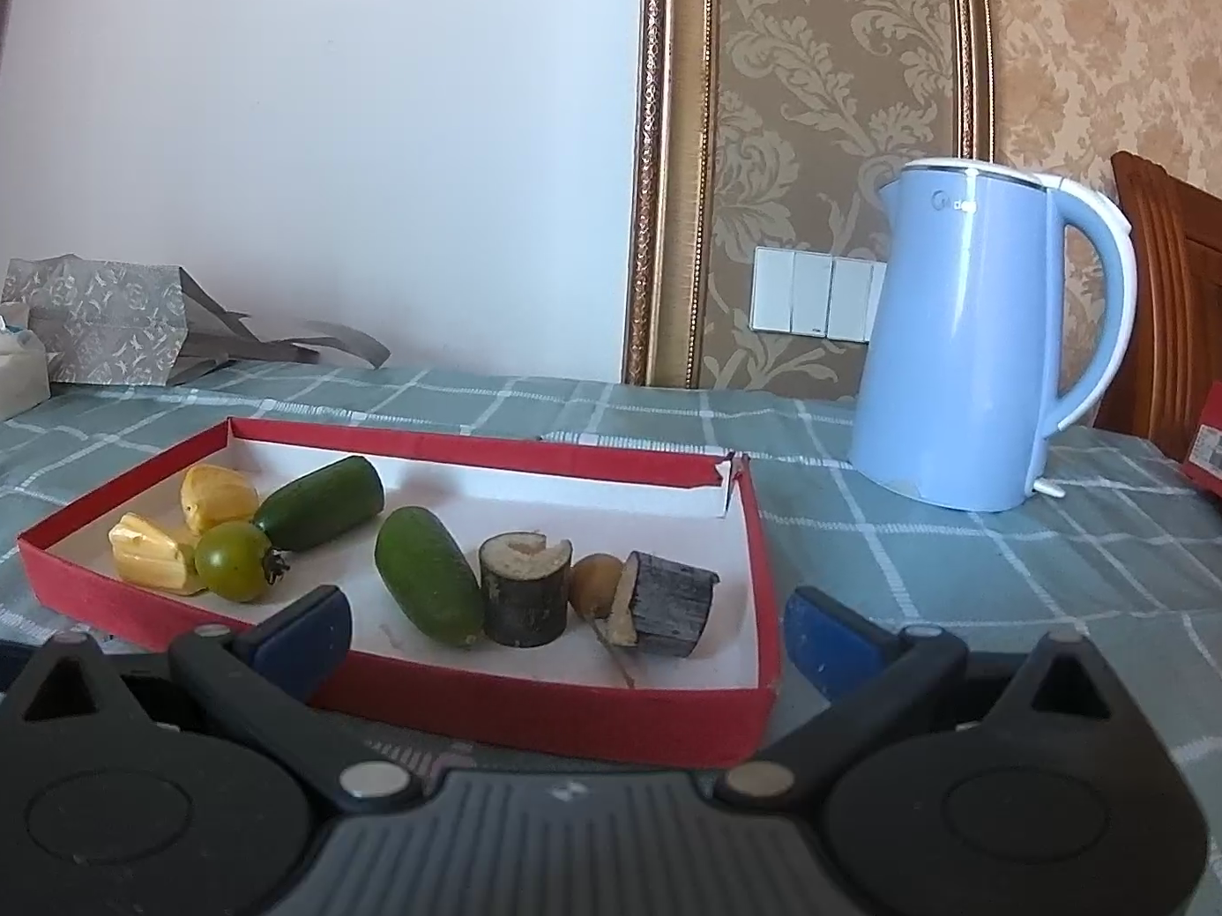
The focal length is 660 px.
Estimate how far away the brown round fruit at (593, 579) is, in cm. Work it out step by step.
Actual size ≈ 2.7 cm
Endpoints: (582, 617), (601, 553)
Apparent size = √((601 - 582)² + (617 - 553)²) = 67 px
Depth = focal length × actual size / apparent size = 660 × 2.7 / 67 = 26.6 cm
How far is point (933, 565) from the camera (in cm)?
31.5
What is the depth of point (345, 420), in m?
0.498
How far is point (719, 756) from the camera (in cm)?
18.1
